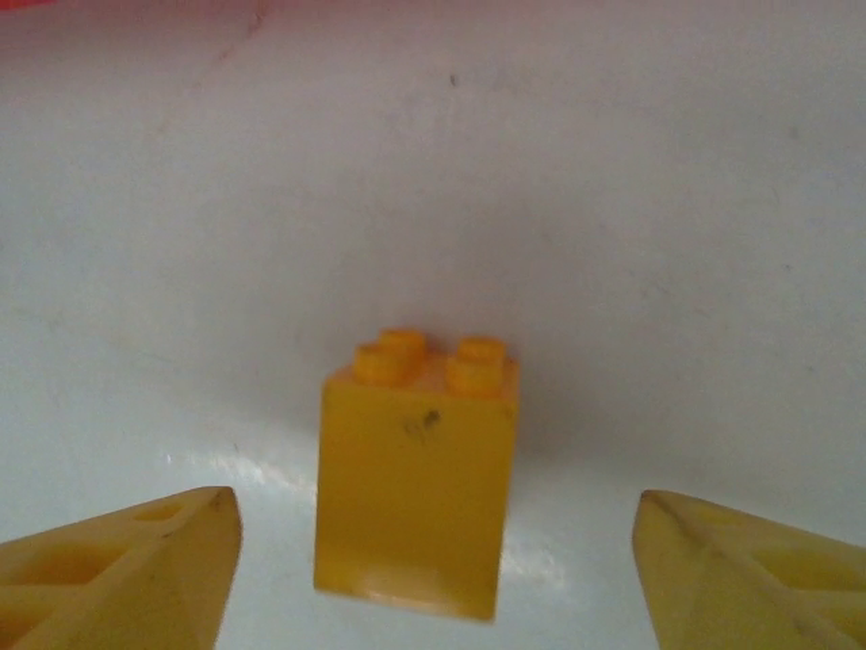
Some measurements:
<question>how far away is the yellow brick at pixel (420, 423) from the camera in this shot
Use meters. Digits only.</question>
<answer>0.085</answer>
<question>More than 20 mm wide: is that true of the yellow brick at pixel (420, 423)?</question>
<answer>Yep</answer>
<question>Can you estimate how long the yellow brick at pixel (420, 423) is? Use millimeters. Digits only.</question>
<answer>49</answer>
